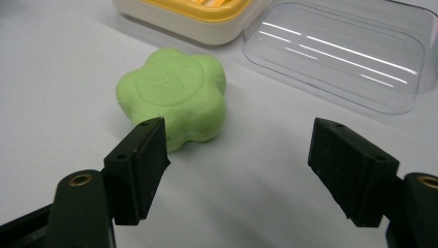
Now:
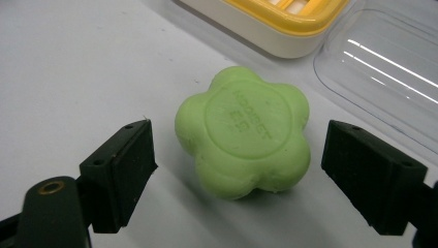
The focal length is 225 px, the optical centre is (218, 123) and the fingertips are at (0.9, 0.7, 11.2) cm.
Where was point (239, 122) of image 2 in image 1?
[161, 83]
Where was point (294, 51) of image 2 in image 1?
[220, 36]
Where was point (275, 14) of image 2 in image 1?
[195, 9]
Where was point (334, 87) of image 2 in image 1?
[258, 61]
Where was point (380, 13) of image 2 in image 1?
[297, 5]
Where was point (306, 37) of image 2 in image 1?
[225, 22]
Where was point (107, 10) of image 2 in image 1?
[70, 31]
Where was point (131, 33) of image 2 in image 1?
[91, 45]
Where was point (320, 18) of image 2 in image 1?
[231, 5]
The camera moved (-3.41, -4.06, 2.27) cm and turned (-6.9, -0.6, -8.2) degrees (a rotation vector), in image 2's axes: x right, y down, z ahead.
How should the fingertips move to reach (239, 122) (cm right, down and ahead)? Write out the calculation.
Same point in image 1: (161, 83)
Lens distortion: small
Corrected for the turn = (161, 83) rotated by (6.9, 0.6, 8.2) degrees = (170, 47)
Disparity in y = 47 - 122 = -75 px
Pixels from centre = 47 - 123 = -76 px
Depth = (focal length · move down - pixels from centre · move ahead) / disparity = (225 · (-4.06) - (-76) · 2.27) / (-75) = (-913.5 - (-172.52)) / (-75) = -740.98 / (-75) = 9.9 cm
Right of the camera = (x - centre x) · depth / focal length = (239 - 218) · 9.9 / 225 = 0.9 cm
Down from the camera = (y - centre y) · depth / focal length = (122 - 123) · 9.9 / 225 = 0.0 cm
Offset = (right, down, depth) - fingertips = (0.9, 0.0, 9.9) - (0.9, 0.7, 11.2) = (0.0, -0.7, -1.3) cm
Would the fingertips close on that exact spot? maybe
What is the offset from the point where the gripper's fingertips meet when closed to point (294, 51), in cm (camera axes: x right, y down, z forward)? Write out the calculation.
Same point in image 1: (220, 36)
Lens distortion: small
Corrected for the turn = (220, 36) rotated by (6.9, 0.6, 8.2) degrees = (238, 5)
Disparity in x = 238 - 294 = -56 px
Pixels from centre = 238 - 218 = 20 px
Depth = (focal length · move right - pixels from centre · move ahead) / disparity = (225 · (-3.41) - 20 · 2.27) / (-56) = (-767.25 - 45.4) / (-56) = -812.65 / (-56) = 14.5 cm
Right of the camera = (x - centre x) · depth / focal length = (294 - 218) · 14.5 / 225 = 4.9 cm
Down from the camera = (y - centre y) · depth / focal length = (51 - 123) · 14.5 / 225 = -4.6 cm
Offset = (right, down, depth) - fingertips = (4.9, -4.6, 14.5) - (0.9, 0.7, 11.2) = (4.0, -5.3, 3.3) cm
Would the fingertips close on that exact spot? no
